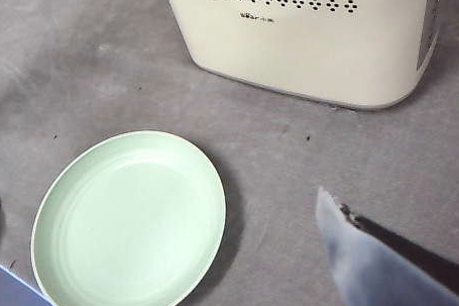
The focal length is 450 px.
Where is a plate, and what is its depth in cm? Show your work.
Pixel: (129, 224)
Edge pixels: (53, 304), (203, 154)
Apparent size = √((203 - 53)² + (304 - 154)²) = 212 px
Physical size ≈ 19.4 cm
Distance from the camera = focal length · physical size / apparent size = 450 · 19.4 / 212 = 41.2 cm
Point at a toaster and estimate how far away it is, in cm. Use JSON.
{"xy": [329, 21], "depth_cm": 36.4}
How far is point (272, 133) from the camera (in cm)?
46.8
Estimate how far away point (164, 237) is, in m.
0.43
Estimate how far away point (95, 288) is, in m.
0.43
